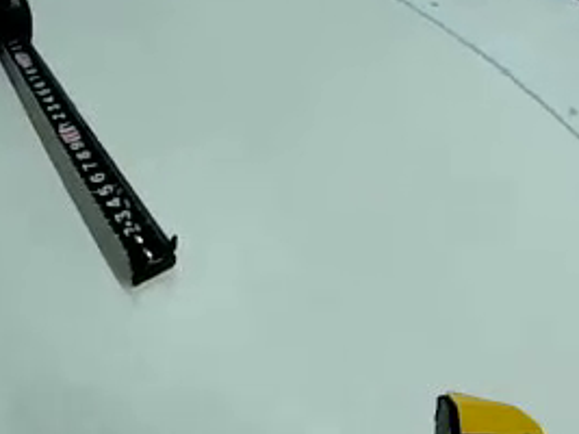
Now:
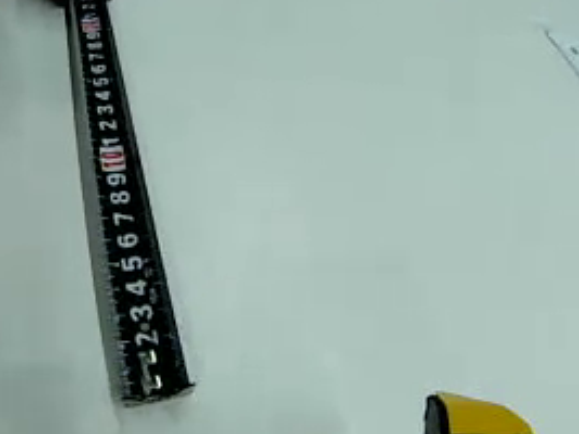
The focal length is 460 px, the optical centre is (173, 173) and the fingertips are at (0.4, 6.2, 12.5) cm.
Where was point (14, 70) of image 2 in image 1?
out of view
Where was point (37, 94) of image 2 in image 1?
out of view
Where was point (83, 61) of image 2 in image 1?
[29, 86]
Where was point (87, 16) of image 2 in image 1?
[18, 54]
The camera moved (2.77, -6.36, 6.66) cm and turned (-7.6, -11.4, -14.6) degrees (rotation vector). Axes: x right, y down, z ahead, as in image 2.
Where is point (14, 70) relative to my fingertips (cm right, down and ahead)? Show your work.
In image 1: out of view, so can't triangulate
Depth by eye ≈ 23.8 cm
Right of the camera ≈ -8.7 cm
Down from the camera ≈ -5.7 cm
Offset = (right, down, depth) − fingertips = (-8.7, -5.7, 23.8) − (0.4, 6.2, 12.5) = (-9.1, -11.9, 11.3) cm
Would the fingertips close on that exact spot? no
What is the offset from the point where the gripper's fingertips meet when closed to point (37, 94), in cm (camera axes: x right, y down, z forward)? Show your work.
In image 1: out of view, so can't triangulate
Depth by eye ≈ 22.8 cm
Right of the camera ≈ -7.0 cm
Down from the camera ≈ -4.1 cm
Offset = (right, down, depth) − fingertips = (-7.0, -4.1, 22.8) − (0.4, 6.2, 12.5) = (-7.4, -10.3, 10.3) cm
Would the fingertips close on that exact spot? no
